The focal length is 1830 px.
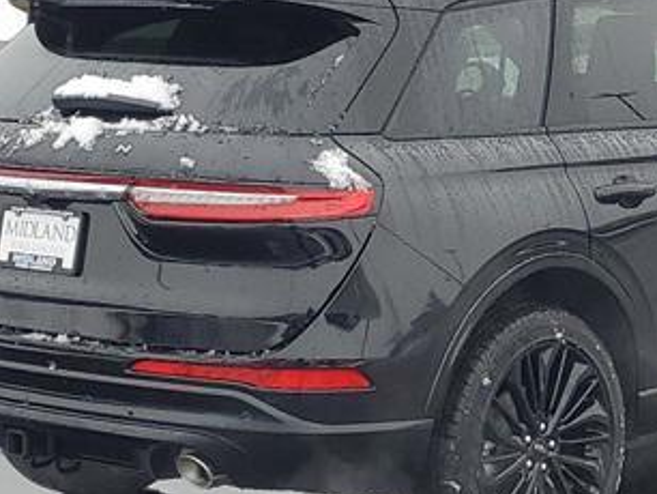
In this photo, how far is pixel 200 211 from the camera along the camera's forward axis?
14.8 feet

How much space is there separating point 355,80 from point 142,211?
639mm

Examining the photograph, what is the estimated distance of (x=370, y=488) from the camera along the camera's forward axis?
4.64 m

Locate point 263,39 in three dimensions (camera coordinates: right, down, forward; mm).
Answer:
(-170, -540, 4789)

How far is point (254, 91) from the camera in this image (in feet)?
15.4

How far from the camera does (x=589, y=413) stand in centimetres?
509

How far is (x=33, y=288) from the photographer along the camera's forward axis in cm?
477

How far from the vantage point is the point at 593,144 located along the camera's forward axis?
204 inches

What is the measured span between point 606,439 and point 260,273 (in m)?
1.25

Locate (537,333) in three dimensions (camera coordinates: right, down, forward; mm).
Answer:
(561, 234, 4899)

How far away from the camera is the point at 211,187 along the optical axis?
14.8ft

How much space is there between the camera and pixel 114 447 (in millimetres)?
4665

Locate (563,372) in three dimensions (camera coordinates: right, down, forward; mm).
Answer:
(647, 346, 5023)

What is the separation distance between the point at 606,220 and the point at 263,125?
1077 millimetres

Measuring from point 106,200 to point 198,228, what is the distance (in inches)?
10.7

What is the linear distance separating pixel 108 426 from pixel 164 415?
0.54 ft

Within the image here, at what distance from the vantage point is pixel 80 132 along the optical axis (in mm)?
4766

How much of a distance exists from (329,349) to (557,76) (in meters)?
1.23
